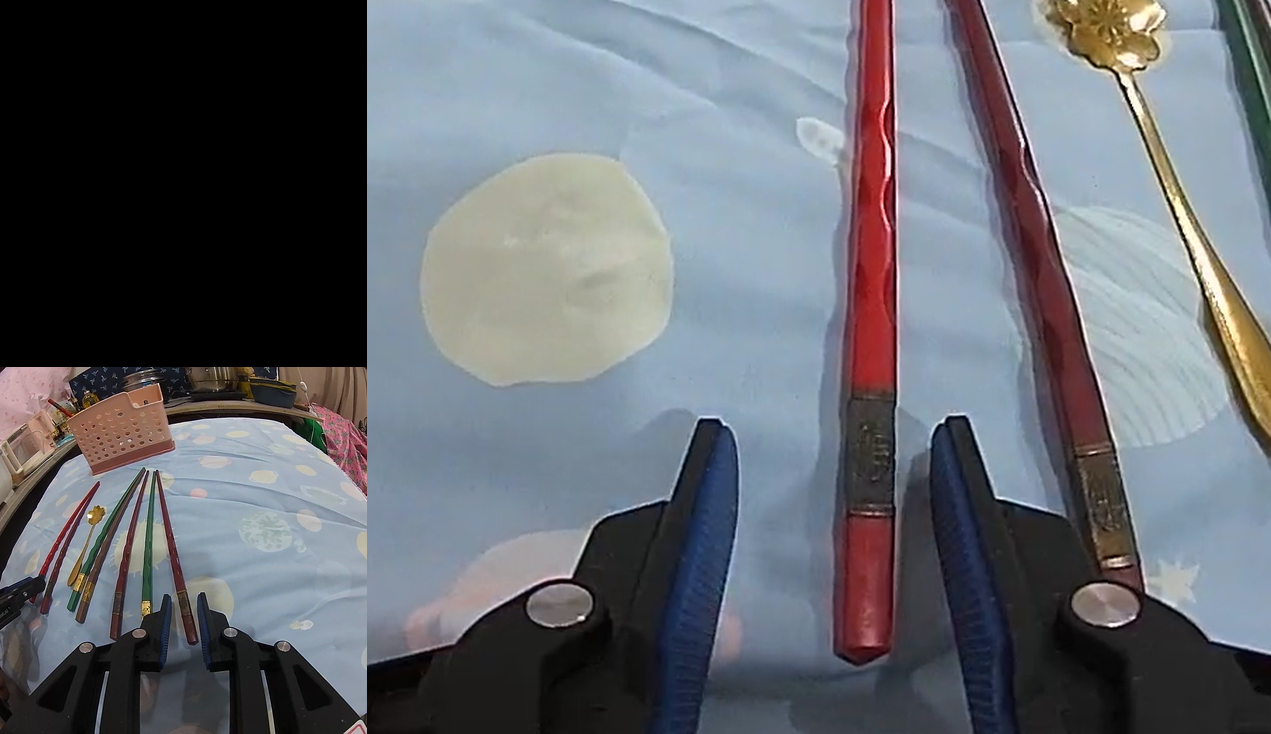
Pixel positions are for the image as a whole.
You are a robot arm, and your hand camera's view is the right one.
depth gap the point at (565,178) vs the point at (1057,538) ... 5.4 centimeters.
depth to the point at (981,327) ... 14.5 centimeters.
the red chopstick near (874,205) / the gold spoon near (1165,178) distance ... 6.3 centimeters.
